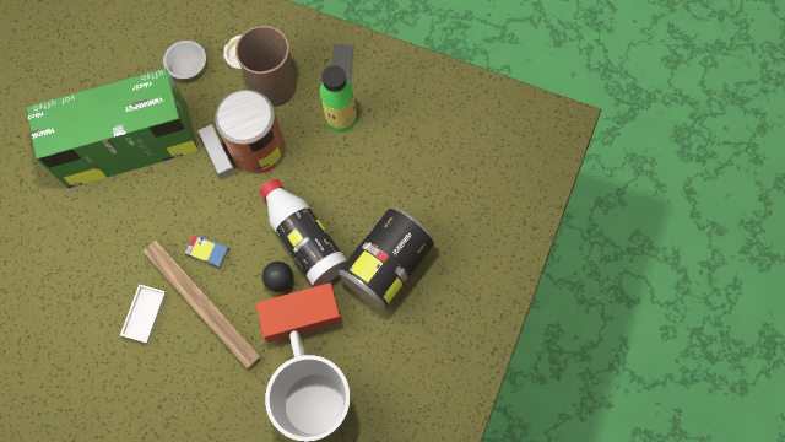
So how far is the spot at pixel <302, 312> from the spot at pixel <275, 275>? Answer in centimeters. 6
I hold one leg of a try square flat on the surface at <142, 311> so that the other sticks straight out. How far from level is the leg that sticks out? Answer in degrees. 90
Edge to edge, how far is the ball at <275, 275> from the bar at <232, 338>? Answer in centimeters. 6
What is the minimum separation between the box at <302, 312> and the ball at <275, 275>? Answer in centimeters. 1
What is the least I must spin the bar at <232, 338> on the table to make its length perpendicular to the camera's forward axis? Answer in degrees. 47
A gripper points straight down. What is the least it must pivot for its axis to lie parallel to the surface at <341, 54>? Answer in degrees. 90
